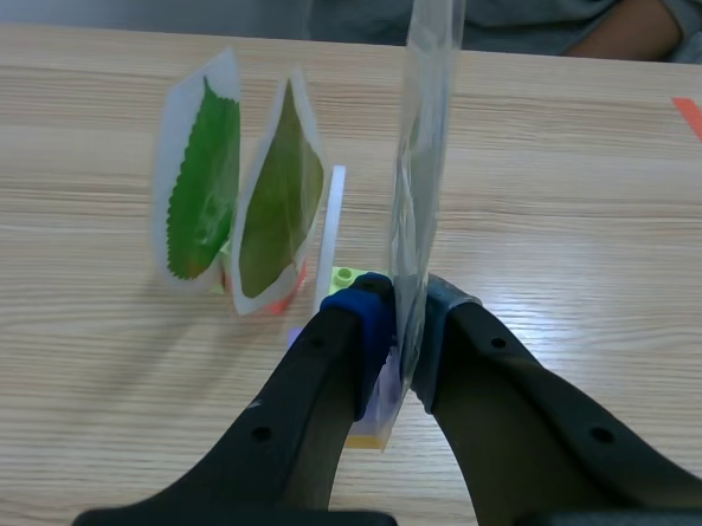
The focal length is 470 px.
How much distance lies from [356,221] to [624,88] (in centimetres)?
30.7

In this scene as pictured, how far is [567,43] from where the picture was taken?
0.645m

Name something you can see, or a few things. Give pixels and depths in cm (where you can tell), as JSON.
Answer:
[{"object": "thin white card", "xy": [332, 231]}, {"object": "clear laminated leaf card", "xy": [431, 124]}, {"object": "counter", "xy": [591, 219], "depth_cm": 31.7}, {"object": "lime brick", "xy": [345, 277]}]

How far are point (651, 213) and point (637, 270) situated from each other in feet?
0.197

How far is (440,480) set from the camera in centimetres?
20.8

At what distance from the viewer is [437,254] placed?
0.958 feet

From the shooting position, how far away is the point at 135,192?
1.031ft

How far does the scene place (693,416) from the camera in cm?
23.1

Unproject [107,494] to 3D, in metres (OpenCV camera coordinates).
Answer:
(-0.106, 0.101, 0.199)

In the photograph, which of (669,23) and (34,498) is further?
(669,23)

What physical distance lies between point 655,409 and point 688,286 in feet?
0.317

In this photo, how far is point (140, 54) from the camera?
42.0cm

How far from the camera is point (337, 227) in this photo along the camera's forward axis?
0.302 m

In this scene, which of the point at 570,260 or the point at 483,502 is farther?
the point at 570,260

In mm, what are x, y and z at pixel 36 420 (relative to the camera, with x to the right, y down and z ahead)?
(-149, 74, 217)

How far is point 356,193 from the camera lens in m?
0.323

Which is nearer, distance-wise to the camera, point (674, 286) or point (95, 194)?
point (674, 286)

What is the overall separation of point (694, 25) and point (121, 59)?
0.666 m
